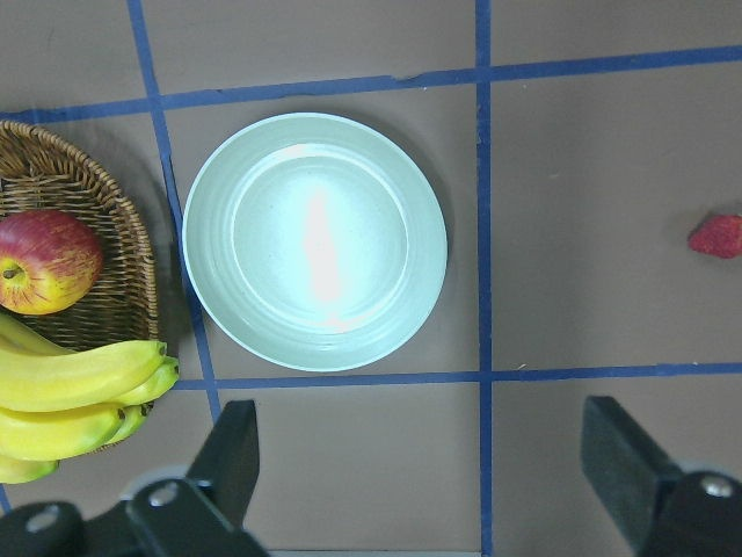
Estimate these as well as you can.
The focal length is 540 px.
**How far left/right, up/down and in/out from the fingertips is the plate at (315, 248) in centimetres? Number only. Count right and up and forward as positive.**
(-6.7, 0.6, 26.2)

